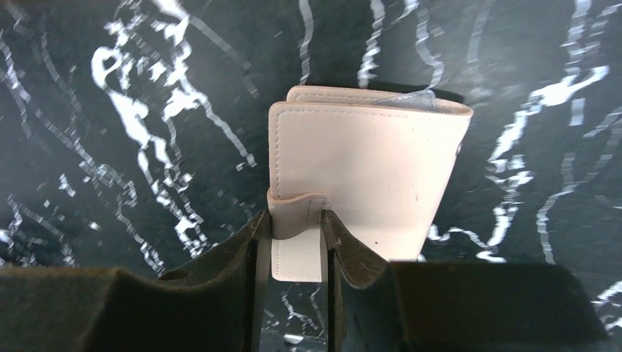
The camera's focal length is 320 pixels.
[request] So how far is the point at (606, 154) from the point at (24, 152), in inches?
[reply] 12.1 inches
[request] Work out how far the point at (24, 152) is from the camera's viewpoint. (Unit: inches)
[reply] 7.7 inches
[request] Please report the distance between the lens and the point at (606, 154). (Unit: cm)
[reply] 13.1 centimeters
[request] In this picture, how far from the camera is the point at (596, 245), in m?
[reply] 0.156 meters
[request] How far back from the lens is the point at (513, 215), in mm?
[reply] 156 millimeters
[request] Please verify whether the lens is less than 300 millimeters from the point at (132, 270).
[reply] Yes
